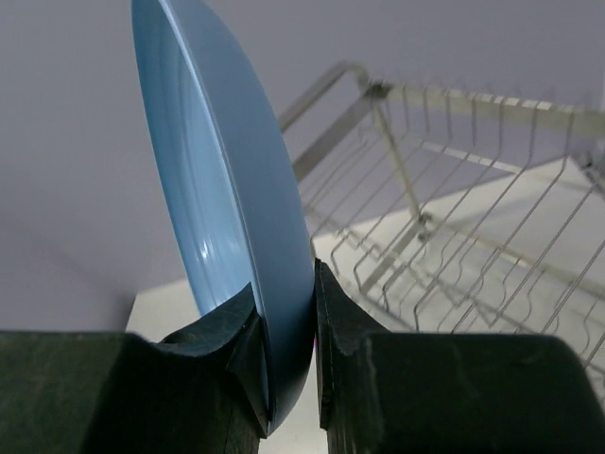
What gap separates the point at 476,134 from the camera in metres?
0.688

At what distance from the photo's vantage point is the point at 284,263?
10.3cm

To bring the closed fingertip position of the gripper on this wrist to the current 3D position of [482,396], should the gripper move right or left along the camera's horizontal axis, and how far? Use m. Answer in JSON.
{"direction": "right", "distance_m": 0.019}

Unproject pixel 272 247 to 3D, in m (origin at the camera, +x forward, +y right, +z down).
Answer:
(0.100, -0.010, 0.006)

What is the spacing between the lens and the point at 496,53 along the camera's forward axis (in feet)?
1.898

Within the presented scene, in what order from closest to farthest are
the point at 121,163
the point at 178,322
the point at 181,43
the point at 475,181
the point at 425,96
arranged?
the point at 181,43 → the point at 425,96 → the point at 121,163 → the point at 475,181 → the point at 178,322

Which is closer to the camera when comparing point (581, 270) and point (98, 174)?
point (581, 270)

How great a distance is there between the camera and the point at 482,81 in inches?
24.16

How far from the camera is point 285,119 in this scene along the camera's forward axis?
0.438 meters

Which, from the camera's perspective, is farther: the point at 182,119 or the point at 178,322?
the point at 178,322

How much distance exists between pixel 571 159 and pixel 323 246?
1.733 feet

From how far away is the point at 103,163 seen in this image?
714 mm

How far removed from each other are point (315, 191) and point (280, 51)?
0.299m

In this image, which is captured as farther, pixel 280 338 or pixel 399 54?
pixel 399 54

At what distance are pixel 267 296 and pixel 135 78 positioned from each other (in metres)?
0.625

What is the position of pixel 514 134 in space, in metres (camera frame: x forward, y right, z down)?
(0.693, 0.385, -0.171)

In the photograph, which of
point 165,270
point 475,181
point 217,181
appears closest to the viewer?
point 217,181

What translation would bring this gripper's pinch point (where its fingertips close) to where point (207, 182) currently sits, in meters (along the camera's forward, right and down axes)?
(0.081, -0.059, -0.045)

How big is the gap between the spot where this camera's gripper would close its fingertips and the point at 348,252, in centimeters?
67.3

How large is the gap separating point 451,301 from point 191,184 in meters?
0.495

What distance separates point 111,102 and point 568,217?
2.673 ft

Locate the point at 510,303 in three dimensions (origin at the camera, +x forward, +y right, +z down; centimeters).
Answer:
(55.9, 30.4, 11.8)

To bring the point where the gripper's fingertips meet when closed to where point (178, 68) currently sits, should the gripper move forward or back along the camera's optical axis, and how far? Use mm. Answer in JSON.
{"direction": "forward", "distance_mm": 44}

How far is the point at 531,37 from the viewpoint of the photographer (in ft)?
1.838

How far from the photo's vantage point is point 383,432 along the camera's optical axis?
0.094ft

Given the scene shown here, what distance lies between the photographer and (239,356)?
6.6 centimetres

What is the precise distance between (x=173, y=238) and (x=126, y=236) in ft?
0.362
